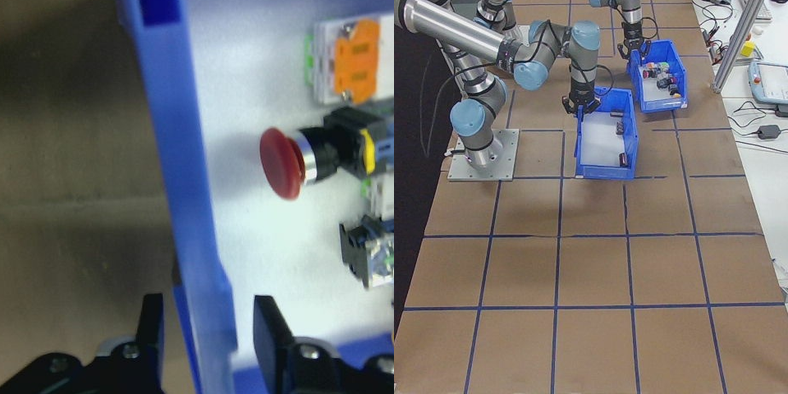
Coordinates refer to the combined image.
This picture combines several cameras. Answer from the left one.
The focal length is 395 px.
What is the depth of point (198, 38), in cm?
20.4
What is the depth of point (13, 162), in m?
0.226
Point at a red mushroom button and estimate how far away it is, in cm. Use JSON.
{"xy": [284, 163], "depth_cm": 20.0}
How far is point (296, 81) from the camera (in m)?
0.219
